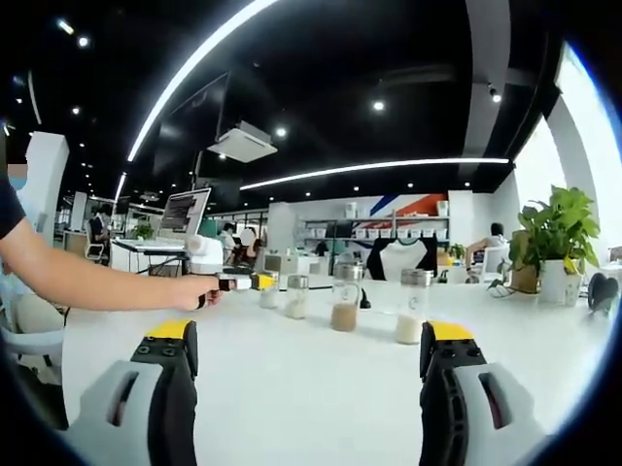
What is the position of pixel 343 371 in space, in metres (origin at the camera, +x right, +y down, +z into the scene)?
(0.042, 0.167, 0.203)

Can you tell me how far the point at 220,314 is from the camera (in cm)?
37.5

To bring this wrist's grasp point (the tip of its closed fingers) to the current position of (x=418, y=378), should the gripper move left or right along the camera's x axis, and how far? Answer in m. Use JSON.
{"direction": "right", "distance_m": 0.115}

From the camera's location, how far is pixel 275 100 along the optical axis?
2542 mm

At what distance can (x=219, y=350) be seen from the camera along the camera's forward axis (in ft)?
0.731

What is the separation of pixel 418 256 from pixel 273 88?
2.710m

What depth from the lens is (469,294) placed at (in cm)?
55.7

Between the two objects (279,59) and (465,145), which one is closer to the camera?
(279,59)

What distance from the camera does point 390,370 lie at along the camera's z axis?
7.66 inches

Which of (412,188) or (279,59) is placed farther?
(412,188)

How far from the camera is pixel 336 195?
618.1 cm

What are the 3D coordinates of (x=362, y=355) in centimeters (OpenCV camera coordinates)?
(7.4, 17.2, 24.2)

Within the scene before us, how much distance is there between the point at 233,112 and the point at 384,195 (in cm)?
436.2

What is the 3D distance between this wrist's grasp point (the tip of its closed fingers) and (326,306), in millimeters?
416

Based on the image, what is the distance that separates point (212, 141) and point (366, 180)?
16.623ft

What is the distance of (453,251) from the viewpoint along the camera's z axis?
8.040 feet

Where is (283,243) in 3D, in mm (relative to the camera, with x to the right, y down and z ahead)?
(-745, 313, 5963)

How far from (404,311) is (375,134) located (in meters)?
3.590

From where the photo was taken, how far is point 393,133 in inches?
120.11

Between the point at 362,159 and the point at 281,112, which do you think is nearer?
the point at 281,112

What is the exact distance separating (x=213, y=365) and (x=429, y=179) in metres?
5.625

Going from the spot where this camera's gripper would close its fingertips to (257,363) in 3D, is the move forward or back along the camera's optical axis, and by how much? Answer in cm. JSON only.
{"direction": "forward", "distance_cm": 8.2}

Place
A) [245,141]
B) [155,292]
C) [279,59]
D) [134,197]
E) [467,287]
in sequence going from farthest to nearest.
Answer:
[134,197]
[245,141]
[279,59]
[467,287]
[155,292]

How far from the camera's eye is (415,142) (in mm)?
3148

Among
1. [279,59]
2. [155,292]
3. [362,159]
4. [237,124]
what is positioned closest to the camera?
[155,292]

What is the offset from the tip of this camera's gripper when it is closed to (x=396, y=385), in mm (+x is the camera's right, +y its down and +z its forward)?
(83, 111, 33)

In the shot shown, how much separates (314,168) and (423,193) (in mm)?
2927
